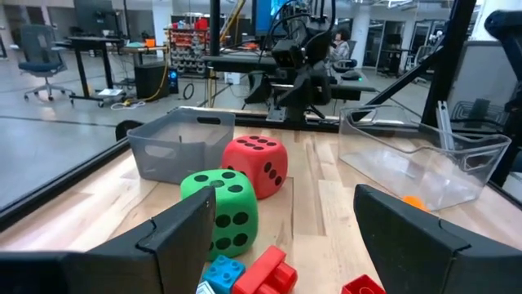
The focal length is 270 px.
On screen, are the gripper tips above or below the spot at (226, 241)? above
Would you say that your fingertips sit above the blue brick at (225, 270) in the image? yes
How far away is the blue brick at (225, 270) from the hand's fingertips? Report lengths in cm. 19.1 cm
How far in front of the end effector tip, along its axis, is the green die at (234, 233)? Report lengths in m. 0.145 m
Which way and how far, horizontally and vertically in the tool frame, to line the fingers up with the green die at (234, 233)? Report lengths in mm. 42 mm to the left and 131 mm down
